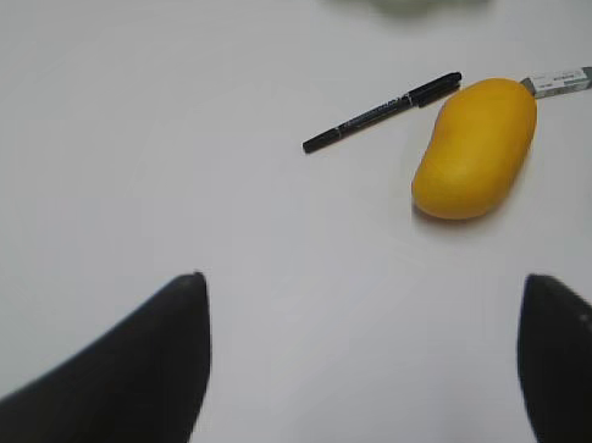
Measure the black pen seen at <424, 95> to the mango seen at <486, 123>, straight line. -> My estimate is 86 mm.
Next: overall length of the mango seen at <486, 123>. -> Somewhere around 103 mm.
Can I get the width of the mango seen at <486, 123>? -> Around 58 mm, I'd say.
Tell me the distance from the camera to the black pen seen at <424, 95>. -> Around 453 mm.
